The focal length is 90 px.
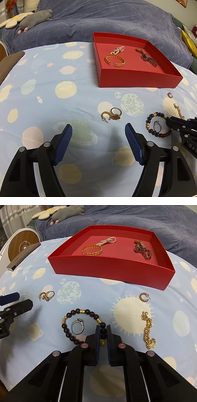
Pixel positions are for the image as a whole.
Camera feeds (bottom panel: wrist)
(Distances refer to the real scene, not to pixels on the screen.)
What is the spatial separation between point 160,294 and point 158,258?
0.113 m

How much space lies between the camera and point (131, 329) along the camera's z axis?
122 mm

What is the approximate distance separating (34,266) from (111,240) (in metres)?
0.265

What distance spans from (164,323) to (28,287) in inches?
11.98

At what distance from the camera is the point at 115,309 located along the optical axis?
0.461 ft

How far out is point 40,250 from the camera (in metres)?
0.313

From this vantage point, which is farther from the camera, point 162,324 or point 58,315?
point 58,315

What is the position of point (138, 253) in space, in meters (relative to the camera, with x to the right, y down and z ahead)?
(0.106, -0.135, 0.210)

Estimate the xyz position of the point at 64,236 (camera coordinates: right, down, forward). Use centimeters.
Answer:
(-35.9, -68.5, 72.7)

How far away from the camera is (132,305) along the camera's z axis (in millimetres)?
141

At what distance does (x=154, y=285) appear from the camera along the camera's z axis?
0.144m

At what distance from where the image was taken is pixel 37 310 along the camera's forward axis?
0.502 feet

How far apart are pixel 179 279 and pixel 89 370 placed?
0.845 ft

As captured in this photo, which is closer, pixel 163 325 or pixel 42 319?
pixel 163 325

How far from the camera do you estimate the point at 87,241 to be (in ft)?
0.897

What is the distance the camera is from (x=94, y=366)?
3.97 inches

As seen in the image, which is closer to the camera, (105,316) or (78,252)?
(105,316)
